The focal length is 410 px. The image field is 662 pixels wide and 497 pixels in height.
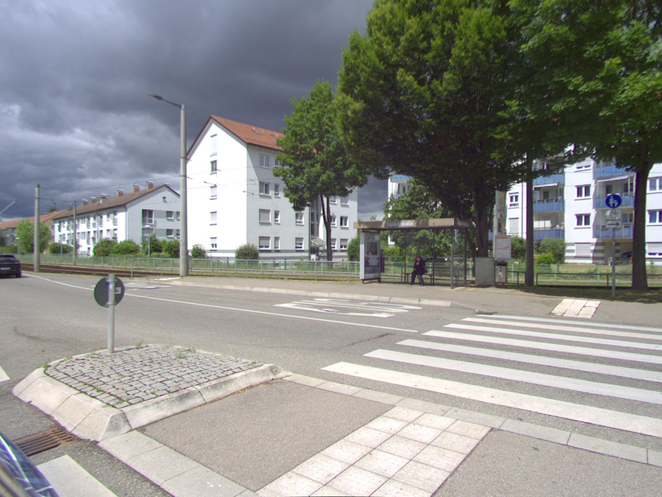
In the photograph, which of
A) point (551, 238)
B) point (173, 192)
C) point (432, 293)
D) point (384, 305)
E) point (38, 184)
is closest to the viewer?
point (384, 305)

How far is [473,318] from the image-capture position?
9267mm

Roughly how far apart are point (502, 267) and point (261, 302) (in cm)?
850

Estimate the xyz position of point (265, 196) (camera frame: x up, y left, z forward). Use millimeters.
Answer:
(5142, 6722, 42181)

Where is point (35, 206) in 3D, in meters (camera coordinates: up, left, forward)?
(3.22, 23.09, 32.66)

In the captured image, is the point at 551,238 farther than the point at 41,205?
Yes

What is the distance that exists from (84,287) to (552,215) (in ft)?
137

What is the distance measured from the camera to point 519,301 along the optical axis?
11457 mm

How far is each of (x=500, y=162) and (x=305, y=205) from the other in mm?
18947

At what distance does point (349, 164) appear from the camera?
30.2 metres

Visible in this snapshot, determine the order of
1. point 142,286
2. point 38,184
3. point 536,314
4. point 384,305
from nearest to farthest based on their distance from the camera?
point 536,314, point 384,305, point 142,286, point 38,184

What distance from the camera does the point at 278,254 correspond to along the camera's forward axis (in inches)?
1706

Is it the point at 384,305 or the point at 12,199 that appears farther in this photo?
the point at 12,199

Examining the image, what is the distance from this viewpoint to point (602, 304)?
35.1 ft

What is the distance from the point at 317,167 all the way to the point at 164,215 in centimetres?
4235

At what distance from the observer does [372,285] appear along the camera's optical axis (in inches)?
633

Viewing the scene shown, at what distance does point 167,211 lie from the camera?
64624mm

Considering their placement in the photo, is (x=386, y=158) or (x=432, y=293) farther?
(x=386, y=158)

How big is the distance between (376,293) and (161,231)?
57521 millimetres

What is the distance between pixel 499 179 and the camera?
16.1 metres

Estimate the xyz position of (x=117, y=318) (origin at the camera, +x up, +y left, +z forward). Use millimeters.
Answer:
(-1594, 4993, 9739)

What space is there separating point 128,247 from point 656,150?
49969 mm

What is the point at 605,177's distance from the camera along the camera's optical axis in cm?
3668
